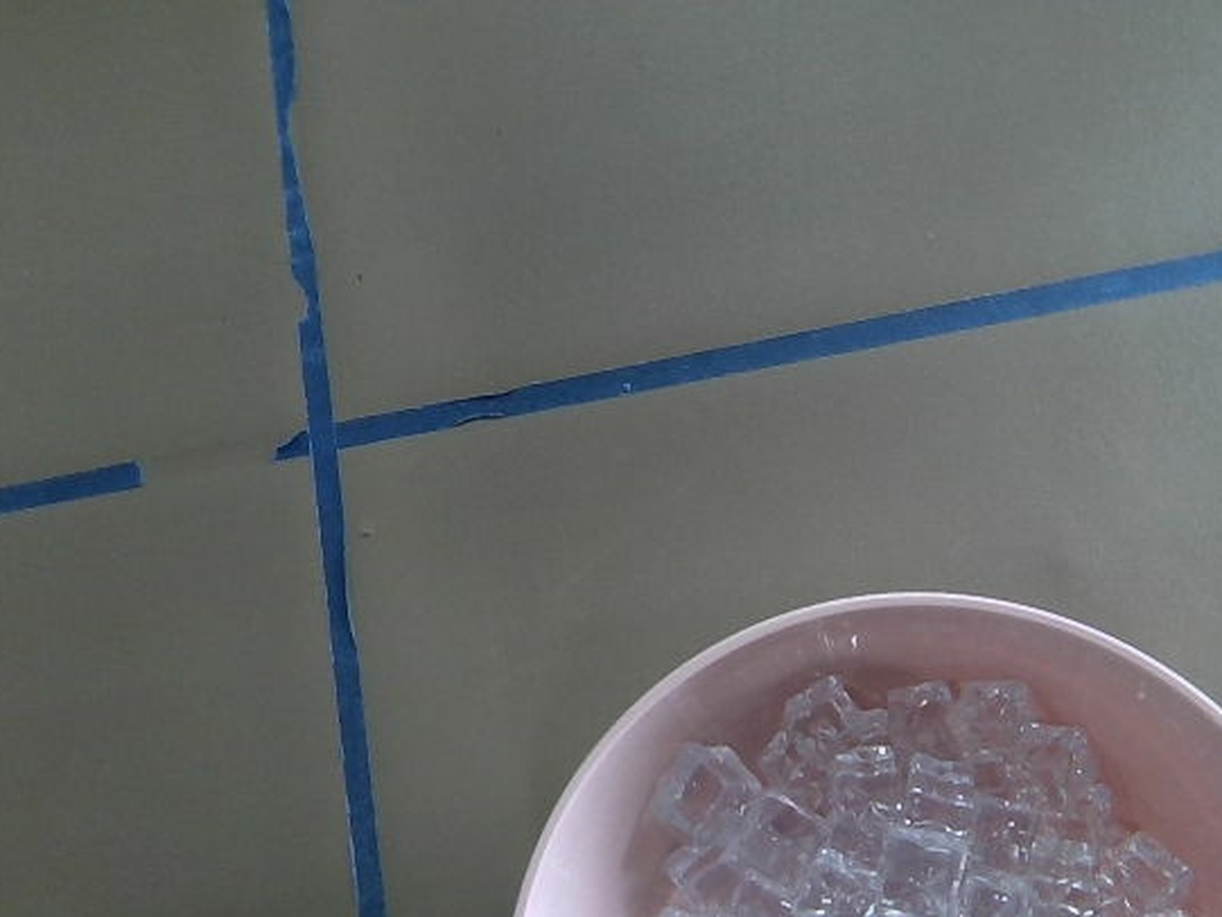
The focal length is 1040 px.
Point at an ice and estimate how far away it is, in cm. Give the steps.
Pixel: (705, 789)
Edge pixels: (676, 829), (733, 751)
Span in pixels = sqrt((733 - 676)^2 + (829 - 751)^2) = 97 px
Real span ≈ 2.9 cm
Distance = focal length * real span / span in pixels = 1040 * 2.9 / 97 = 31.1 cm
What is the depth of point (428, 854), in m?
0.362
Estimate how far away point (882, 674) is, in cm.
30.3
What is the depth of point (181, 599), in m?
0.383
